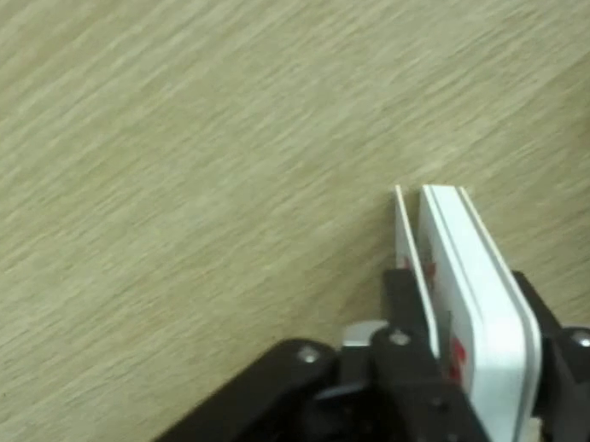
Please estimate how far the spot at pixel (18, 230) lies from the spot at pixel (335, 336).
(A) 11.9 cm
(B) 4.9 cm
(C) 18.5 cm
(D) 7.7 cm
(A) 11.9 cm
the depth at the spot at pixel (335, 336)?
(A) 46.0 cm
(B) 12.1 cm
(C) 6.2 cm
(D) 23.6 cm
(D) 23.6 cm
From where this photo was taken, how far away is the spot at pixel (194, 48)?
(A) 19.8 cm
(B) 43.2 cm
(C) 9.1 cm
(A) 19.8 cm
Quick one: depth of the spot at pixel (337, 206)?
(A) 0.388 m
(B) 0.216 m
(B) 0.216 m
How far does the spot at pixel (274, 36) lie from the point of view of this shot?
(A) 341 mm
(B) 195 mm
(B) 195 mm
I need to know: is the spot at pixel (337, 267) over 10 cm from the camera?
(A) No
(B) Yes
(B) Yes
